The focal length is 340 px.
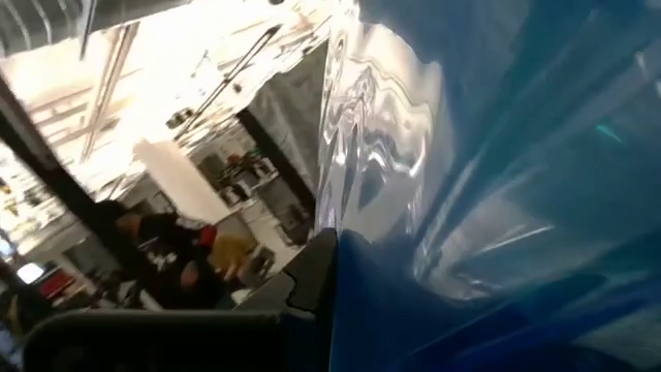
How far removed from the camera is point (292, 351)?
3.5 centimetres

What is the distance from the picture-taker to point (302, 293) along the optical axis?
2.55 inches

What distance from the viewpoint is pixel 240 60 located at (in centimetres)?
350.9

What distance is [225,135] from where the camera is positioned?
3663 millimetres

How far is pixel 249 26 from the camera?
11.242 feet

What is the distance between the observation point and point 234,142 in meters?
3.672
